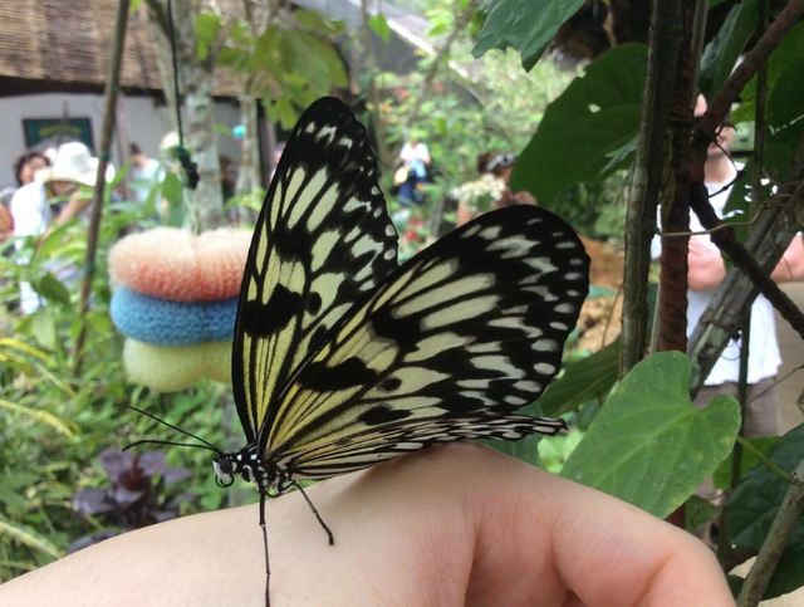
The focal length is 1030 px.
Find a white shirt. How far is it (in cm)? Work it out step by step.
Pixel: (759, 316)
Endpoints: (706, 185), (754, 381)
Span in pixels = √((754 − 706)² + (381 − 185)²) = 202 px
True span ≈ 63.3 cm
Distance = focal length × true span ÷ span in pixels = 1030 × 63.3 ÷ 202 = 322.8 cm
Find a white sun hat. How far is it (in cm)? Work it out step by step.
Pixel: (73, 166)
Endpoints: (37, 171), (112, 166)
Span in pixels = √((112 − 37)² + (171 − 166)²) = 75 px
True span ≈ 31.9 cm
Distance = focal length × true span ÷ span in pixels = 1030 × 31.9 ÷ 75 = 438.1 cm
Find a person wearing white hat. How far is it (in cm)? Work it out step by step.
Pixel: (48, 194)
Endpoints: (20, 307), (79, 142)
Span in pixels = √((79 − 20)² + (307 − 142)²) = 175 px
True span ≈ 73.2 cm
Distance = focal length × true span ÷ span in pixels = 1030 × 73.2 ÷ 175 = 430.8 cm
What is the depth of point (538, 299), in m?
1.53
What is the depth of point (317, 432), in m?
1.61
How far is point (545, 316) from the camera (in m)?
1.54
